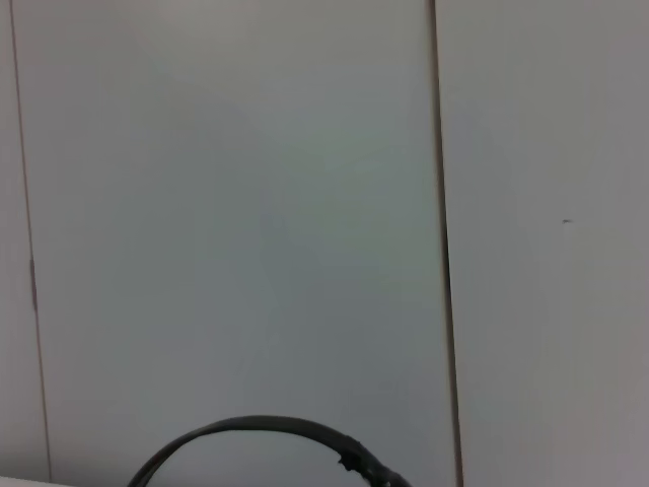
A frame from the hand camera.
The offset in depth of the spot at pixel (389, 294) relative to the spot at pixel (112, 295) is -11cm.
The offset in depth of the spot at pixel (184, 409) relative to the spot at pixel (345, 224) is 7cm.
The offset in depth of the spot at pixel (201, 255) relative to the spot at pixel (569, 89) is 12cm.
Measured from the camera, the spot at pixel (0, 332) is 60cm away.
